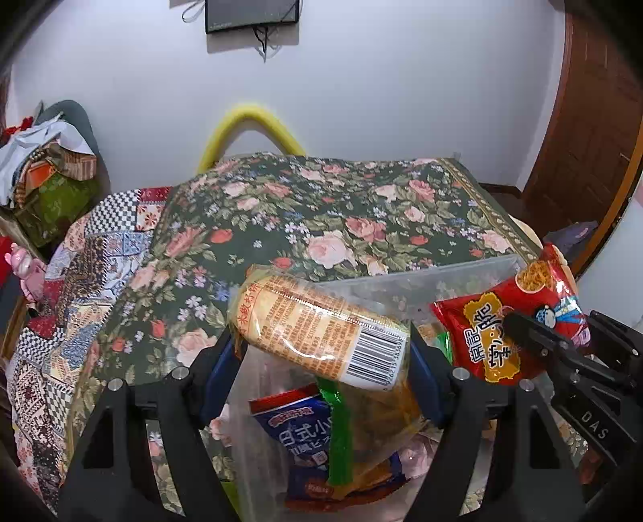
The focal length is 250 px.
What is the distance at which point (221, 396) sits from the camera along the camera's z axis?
7.2 cm

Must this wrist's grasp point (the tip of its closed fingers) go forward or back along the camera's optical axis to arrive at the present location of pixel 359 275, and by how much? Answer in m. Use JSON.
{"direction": "forward", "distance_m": 0.125}

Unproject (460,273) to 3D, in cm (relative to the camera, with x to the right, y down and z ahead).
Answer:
(10.7, 1.1, 17.0)

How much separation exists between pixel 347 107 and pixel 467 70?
0.790 meters

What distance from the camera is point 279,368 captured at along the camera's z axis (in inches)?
7.24

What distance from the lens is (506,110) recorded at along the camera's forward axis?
109.0 centimetres

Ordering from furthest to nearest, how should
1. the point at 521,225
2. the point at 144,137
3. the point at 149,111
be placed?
the point at 144,137 > the point at 149,111 > the point at 521,225

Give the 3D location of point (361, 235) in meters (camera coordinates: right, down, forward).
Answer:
(0.051, -0.031, 0.312)

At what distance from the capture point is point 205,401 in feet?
0.204

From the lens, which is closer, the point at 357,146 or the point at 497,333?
the point at 497,333

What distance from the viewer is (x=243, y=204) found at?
1.078 ft

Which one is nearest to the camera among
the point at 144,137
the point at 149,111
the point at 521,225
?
the point at 521,225

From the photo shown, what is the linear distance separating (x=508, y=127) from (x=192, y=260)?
198.9 centimetres

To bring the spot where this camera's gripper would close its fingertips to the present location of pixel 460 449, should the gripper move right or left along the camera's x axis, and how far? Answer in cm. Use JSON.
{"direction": "right", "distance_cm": 3.4}

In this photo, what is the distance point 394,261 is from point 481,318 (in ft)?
0.498

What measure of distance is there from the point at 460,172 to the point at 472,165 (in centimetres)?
134.9

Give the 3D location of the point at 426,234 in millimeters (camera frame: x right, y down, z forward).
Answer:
(152, -37, 337)

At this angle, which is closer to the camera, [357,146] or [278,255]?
[278,255]

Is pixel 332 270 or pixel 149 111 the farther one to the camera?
pixel 149 111

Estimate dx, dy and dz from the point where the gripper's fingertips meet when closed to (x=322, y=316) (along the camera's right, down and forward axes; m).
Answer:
(0.000, -0.012, -0.034)

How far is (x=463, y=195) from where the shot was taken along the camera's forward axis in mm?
395

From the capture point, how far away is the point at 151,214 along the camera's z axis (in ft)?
1.895

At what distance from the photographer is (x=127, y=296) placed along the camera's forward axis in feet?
0.817

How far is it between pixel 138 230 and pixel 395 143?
131.1cm

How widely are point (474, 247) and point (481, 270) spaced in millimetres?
156

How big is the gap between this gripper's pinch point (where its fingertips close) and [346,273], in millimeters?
129

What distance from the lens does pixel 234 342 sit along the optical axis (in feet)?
0.294
